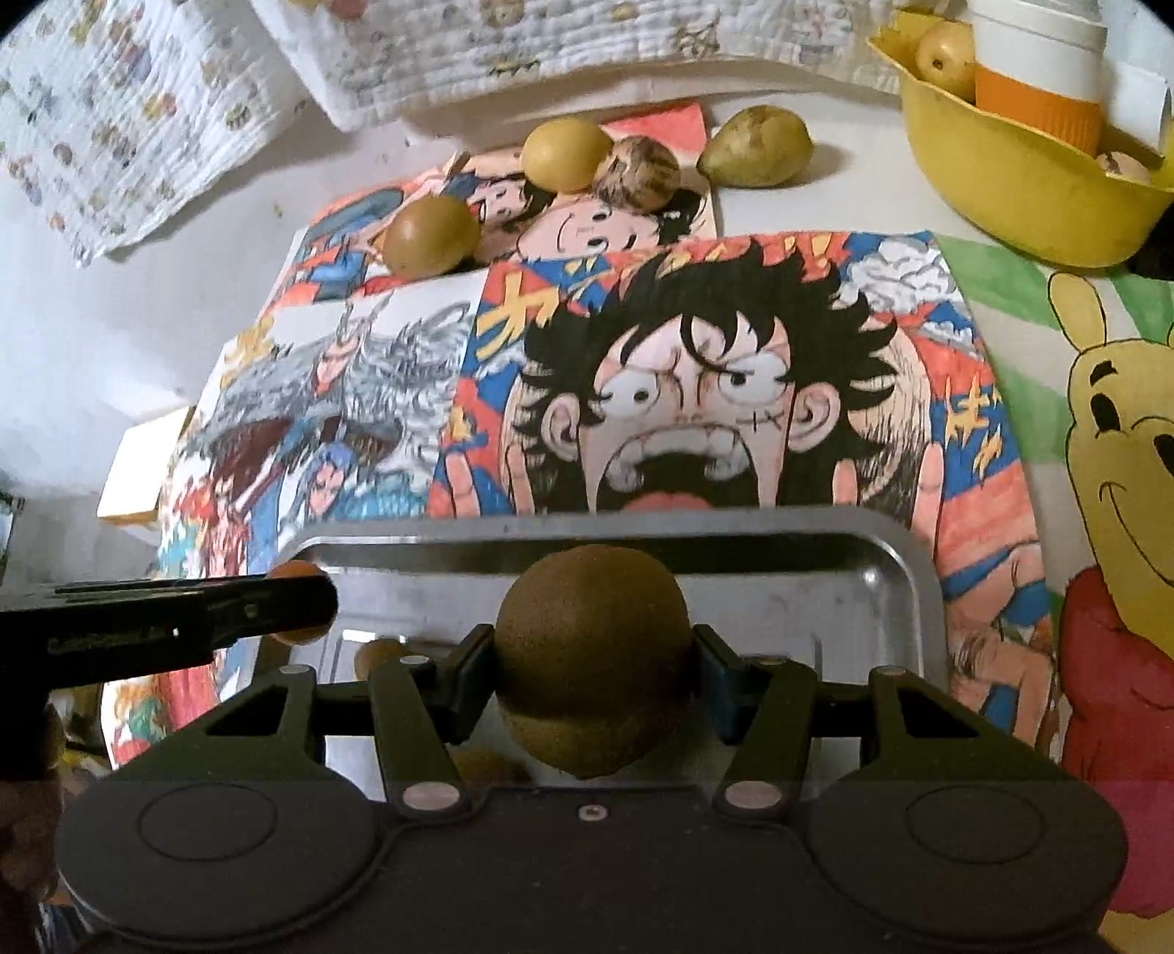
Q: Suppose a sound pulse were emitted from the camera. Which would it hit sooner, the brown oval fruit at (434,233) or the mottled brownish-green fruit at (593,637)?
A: the mottled brownish-green fruit
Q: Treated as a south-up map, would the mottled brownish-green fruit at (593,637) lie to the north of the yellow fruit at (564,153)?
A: yes
